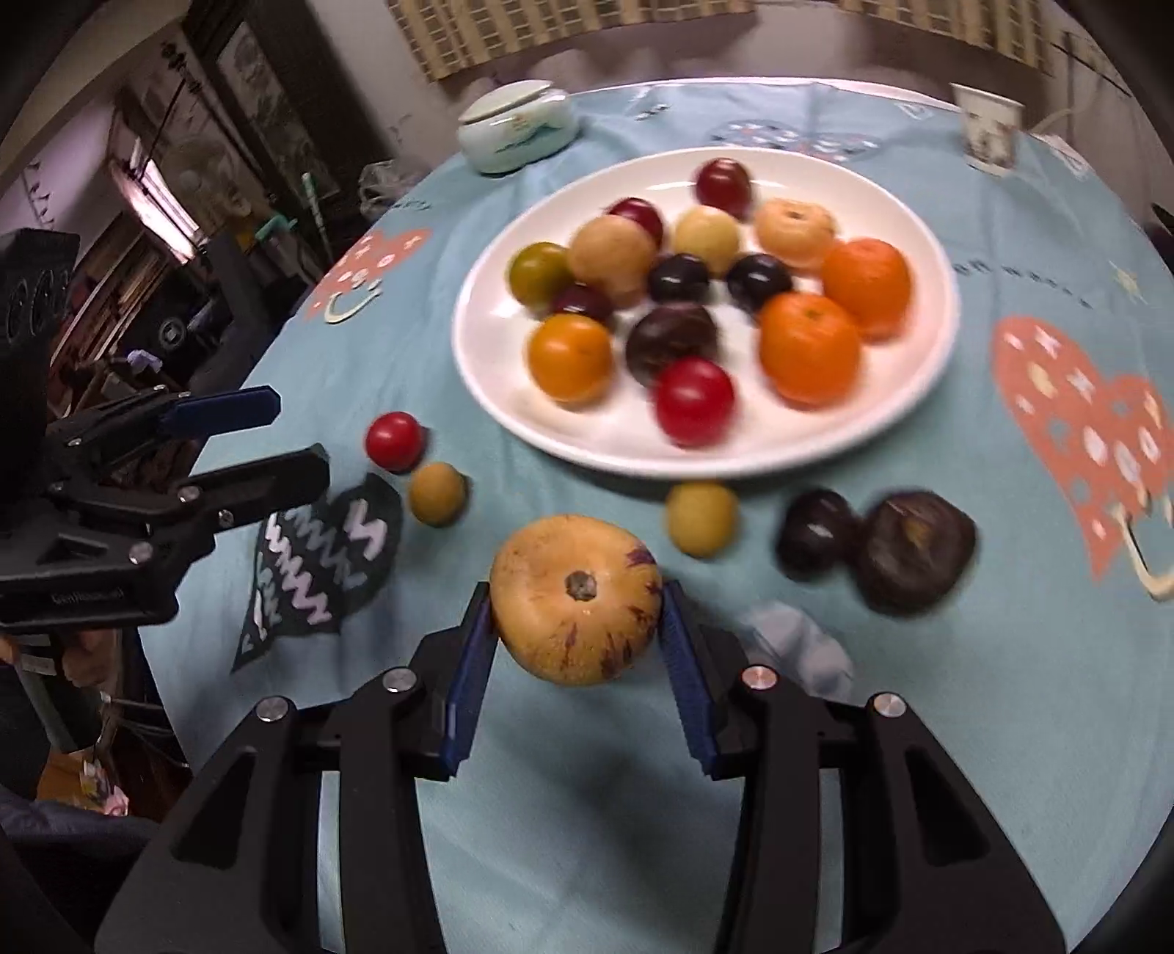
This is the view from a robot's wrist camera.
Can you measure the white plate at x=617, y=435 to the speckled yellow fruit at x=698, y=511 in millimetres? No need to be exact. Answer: Approx. 55 millimeters.
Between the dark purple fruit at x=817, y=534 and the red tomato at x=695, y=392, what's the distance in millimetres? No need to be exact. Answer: Approx. 63 millimeters.
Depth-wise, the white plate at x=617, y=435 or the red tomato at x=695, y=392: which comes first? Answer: The red tomato.
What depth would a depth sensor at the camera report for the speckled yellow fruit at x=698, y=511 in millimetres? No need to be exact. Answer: Approx. 142 millimeters.
